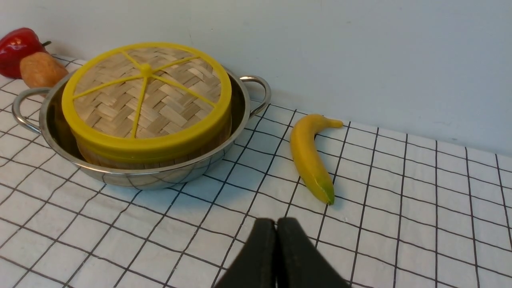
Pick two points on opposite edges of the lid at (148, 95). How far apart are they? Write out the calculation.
True size ≈ 21.9 cm
Edges: (63, 108), (230, 83)
Size in the image = √((230 - 63)² + (108 - 83)²) = 169 px
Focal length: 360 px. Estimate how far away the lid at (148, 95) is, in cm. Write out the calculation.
Distance = focal length × true size / size in the image = 360 × 21.9 / 169 = 46.7 cm
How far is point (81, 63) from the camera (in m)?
0.691
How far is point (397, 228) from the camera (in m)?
0.472
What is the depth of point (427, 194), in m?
0.518
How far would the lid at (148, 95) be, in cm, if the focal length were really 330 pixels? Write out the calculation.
Distance = focal length × true size / size in the image = 330 × 21.9 / 169 = 42.8 cm
